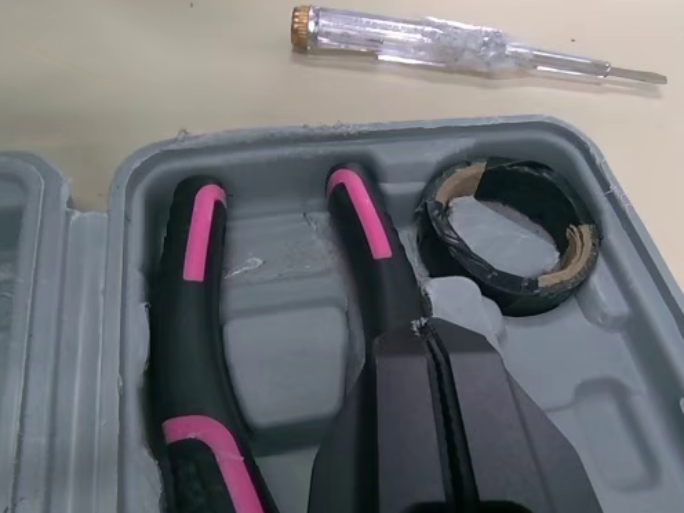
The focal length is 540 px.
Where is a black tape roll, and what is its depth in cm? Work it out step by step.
Location: (528, 188)
Endpoints: (426, 186), (587, 273)
Span in pixels = √((587 − 426)² + (273 − 186)²) = 183 px
Physical span ≈ 4.5 cm
Depth = focal length × physical span ÷ span in pixels = 540 × 4.5 ÷ 183 = 13.3 cm
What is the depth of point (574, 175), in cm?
14.6
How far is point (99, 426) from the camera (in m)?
0.095
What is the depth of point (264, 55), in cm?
19.3
